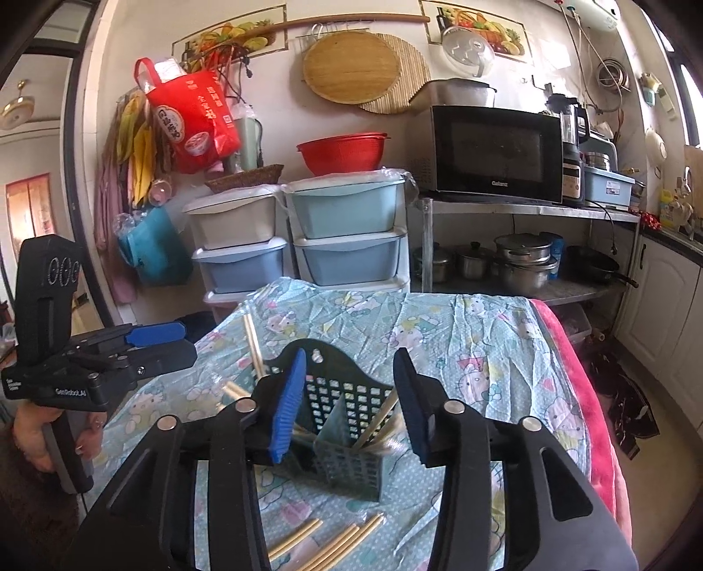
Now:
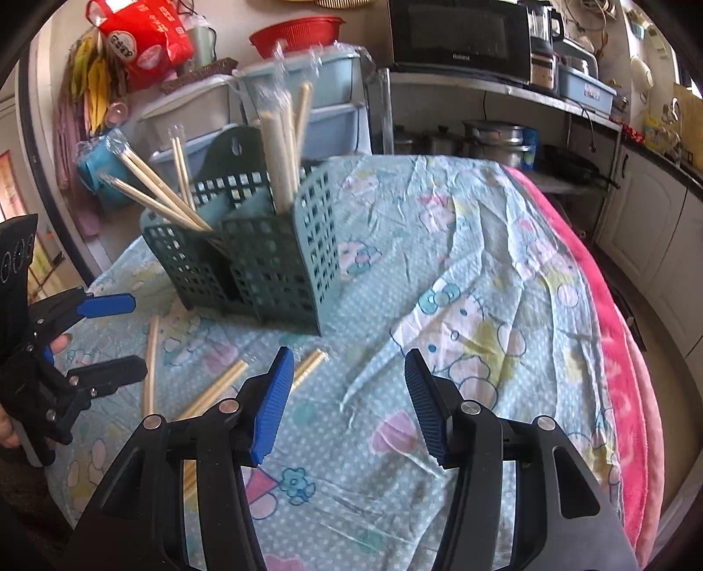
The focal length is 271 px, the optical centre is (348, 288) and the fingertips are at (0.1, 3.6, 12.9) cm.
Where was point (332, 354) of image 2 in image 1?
[388, 517]
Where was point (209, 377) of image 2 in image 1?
[288, 527]
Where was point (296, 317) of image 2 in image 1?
[361, 488]
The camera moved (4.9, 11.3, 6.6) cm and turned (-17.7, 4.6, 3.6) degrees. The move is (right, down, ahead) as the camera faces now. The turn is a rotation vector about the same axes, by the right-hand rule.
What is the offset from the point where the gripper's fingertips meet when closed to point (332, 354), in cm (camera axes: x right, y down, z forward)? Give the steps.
Match in image 1: (388, 517)
Lens distortion: too large to triangulate
Depth ≈ 20.7 cm
Right of the camera = (x - centre x) × depth / focal length = (332 - 348) × 20.7 / 271 = -1.2 cm
Down from the camera = (y - centre y) × depth / focal length = (354 - 288) × 20.7 / 271 = 5.0 cm
Offset = (right, down, depth) - fingertips = (-1.2, 5.0, 20.7) - (0.1, 3.6, 12.9) = (-1.3, 1.4, 7.8) cm
Between the fingers? no
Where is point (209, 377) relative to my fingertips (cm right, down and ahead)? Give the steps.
Match in image 1: (288, 527)
Lens distortion: too large to triangulate
Depth ≈ 19.8 cm
Right of the camera ≈ -11.8 cm
Down from the camera ≈ 7.5 cm
Offset = (right, down, depth) - fingertips = (-11.8, 7.5, 19.8) - (0.1, 3.6, 12.9) = (-11.9, 3.9, 6.9) cm
Between the fingers? no
